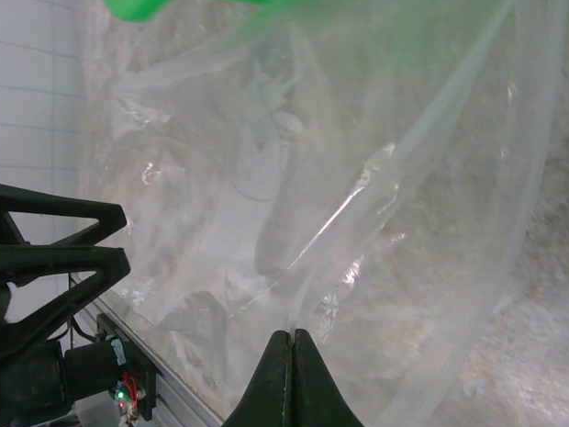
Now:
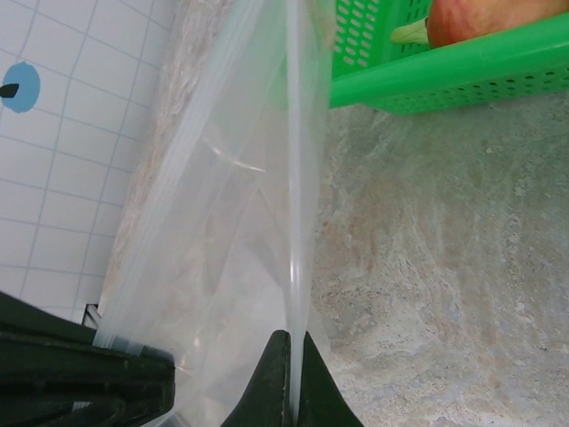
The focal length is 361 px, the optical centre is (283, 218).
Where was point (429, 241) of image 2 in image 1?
[329, 142]
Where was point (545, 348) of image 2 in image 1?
[436, 231]
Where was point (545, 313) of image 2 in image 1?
[434, 196]
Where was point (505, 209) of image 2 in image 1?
[392, 91]
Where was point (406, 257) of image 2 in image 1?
[310, 164]
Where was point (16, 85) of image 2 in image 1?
out of view
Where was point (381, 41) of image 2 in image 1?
out of view
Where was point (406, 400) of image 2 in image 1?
[326, 307]
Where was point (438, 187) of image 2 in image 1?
[330, 82]
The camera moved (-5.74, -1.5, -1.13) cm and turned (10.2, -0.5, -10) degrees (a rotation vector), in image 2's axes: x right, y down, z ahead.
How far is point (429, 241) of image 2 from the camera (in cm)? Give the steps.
In image 1: (329, 142)
Lens distortion: small
With the camera's turn undone = (329, 142) rotated by (-10.2, 0.5, 10) degrees = (338, 216)
Parallax in x = 338 - 429 = -91 px
Pixels from centre = 338 - 283 = 55 px
Depth = (focal length · move right - pixels from centre · move ahead) / parallax = (361 · (-5.74) - 55 · (-1.13)) / (-91) = (-2072.14 - (-62.15)) / (-91) = -2009.99 / (-91) = 22.1 cm
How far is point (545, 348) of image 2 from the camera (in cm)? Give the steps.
In image 1: (436, 231)
Lens distortion: small
With the camera's turn undone = (436, 231) rotated by (-10.2, 0.5, 10) degrees = (434, 324)
Parallax in x = 434 - 545 = -111 px
Pixels from centre = 434 - 283 = 151 px
Depth = (focal length · move right - pixels from centre · move ahead) / parallax = (361 · (-5.74) - 151 · (-1.13)) / (-111) = (-2072.14 - (-170.63)) / (-111) = -1901.51 / (-111) = 17.1 cm
